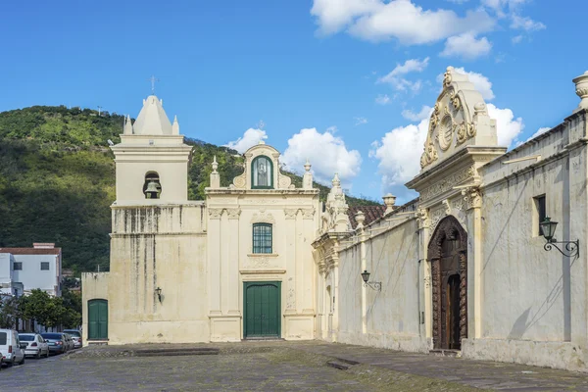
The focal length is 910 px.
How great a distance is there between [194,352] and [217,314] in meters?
5.54

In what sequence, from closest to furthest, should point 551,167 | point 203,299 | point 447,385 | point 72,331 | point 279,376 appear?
point 447,385 < point 551,167 < point 279,376 < point 203,299 < point 72,331

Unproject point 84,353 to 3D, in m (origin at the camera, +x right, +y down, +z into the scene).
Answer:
(-7.34, 5.52, 32.06)

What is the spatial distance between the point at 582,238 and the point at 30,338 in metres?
27.7

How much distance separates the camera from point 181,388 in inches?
635

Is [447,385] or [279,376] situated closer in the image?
[447,385]

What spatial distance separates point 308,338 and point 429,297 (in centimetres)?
1644

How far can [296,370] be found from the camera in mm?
20531

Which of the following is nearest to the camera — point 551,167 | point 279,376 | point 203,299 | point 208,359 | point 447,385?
point 447,385

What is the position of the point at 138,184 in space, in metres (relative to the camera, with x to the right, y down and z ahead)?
(-6.48, -0.47, 38.16)

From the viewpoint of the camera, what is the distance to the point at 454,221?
66.2ft

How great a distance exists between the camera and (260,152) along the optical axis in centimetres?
3809

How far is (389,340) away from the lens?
25.5m

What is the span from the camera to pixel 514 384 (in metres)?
12.1

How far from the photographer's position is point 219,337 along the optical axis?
122 ft

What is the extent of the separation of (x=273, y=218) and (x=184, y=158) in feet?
14.8

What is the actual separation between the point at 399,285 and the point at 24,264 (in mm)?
60599

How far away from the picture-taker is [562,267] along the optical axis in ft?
47.8

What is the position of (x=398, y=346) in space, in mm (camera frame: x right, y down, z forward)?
(2809, 4049, 24609)

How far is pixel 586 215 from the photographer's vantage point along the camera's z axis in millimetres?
13648

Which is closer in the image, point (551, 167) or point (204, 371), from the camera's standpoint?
point (551, 167)

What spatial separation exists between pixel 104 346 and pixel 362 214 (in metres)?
11.6

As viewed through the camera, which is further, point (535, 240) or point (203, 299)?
point (203, 299)
